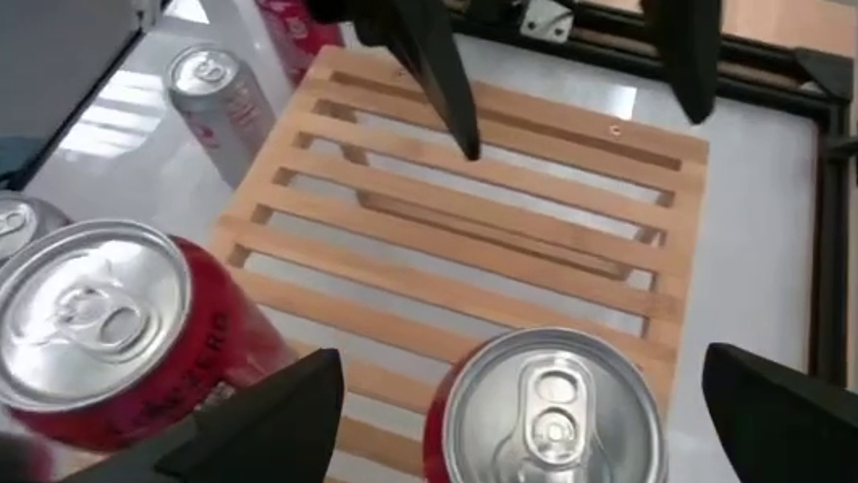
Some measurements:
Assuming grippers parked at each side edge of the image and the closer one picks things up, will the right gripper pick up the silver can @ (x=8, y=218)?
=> No
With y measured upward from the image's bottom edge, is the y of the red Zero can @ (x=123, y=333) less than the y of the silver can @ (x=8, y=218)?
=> Yes
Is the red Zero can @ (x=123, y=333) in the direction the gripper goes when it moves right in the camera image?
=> No
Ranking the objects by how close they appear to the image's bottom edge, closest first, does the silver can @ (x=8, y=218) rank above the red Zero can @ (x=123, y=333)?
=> No
